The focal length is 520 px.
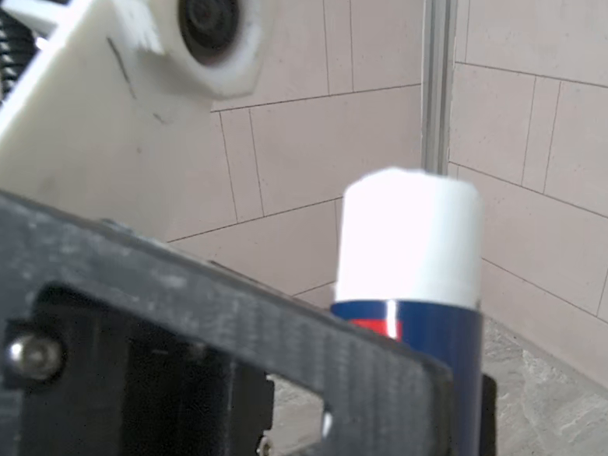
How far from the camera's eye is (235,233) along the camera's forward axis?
2.378ft

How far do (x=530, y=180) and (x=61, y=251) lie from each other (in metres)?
0.697

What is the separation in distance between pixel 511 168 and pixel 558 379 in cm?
27.8

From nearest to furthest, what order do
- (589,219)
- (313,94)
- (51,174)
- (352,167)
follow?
(51,174) < (589,219) < (313,94) < (352,167)

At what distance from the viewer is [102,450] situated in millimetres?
92

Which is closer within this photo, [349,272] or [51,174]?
[349,272]

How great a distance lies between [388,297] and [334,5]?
692 millimetres

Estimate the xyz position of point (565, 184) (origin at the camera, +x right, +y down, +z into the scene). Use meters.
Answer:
(0.334, -0.051, 0.641)

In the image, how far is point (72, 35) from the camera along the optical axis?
0.418ft

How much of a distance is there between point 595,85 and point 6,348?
0.650 metres

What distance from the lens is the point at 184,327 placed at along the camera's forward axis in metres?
0.077

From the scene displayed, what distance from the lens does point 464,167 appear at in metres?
0.797

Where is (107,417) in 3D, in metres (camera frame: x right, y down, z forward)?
(-0.033, 0.031, 0.094)

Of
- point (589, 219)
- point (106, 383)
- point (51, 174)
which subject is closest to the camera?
point (106, 383)

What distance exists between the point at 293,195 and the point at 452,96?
0.280 m

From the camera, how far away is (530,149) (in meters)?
0.682

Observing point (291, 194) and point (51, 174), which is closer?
point (51, 174)

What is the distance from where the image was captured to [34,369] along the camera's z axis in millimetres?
86

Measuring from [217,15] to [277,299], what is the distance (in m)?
0.088

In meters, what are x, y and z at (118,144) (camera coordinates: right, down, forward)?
(-0.043, -0.017, 0.141)

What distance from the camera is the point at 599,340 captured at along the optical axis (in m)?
0.624

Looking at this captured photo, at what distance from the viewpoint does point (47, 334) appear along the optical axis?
0.089m

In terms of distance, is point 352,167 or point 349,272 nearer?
point 349,272
